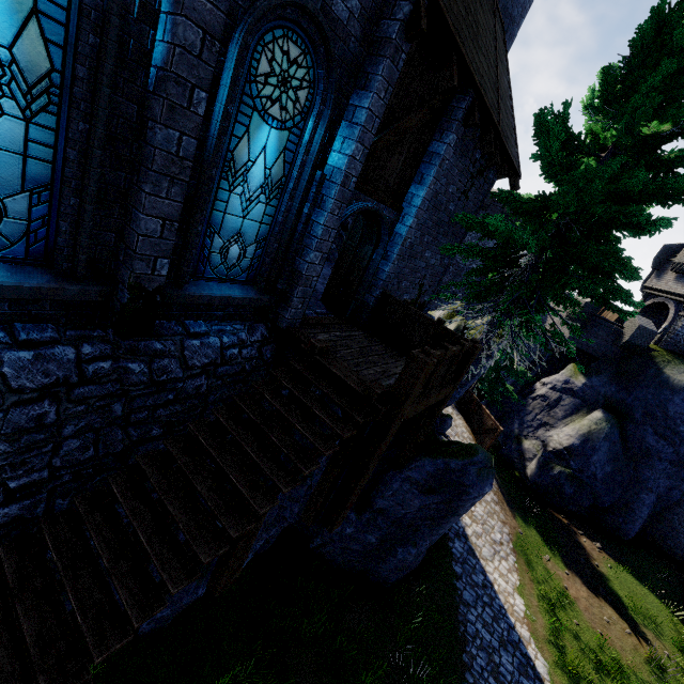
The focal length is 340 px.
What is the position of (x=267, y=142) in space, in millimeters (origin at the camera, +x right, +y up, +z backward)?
(-1112, 2985, -5121)

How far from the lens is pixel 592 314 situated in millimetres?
24266

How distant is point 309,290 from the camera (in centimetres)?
688

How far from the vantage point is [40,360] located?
3910mm

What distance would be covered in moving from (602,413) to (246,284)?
24084 mm

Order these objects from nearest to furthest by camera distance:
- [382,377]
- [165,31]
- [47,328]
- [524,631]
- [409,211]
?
[165,31] → [47,328] → [382,377] → [409,211] → [524,631]

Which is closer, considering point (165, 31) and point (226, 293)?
point (165, 31)

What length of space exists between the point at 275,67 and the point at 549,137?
7.27 metres

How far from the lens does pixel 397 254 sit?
8.72m

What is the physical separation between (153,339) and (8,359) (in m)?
1.60

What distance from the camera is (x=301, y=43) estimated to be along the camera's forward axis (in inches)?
186

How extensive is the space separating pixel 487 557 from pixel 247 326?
593 inches

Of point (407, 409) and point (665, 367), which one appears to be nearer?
point (407, 409)

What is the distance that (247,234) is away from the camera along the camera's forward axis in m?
5.72

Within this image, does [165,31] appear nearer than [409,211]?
Yes

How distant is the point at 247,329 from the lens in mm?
6594

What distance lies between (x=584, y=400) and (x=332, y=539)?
20.4 m

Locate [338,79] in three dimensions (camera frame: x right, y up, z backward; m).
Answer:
(-0.06, 4.10, -5.34)

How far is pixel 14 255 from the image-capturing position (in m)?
3.70

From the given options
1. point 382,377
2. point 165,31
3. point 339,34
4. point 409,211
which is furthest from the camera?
point 409,211

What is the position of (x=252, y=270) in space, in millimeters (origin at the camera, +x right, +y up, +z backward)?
(-1622, 1292, -6215)

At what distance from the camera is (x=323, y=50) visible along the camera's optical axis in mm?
4914

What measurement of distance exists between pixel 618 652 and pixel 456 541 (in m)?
6.82
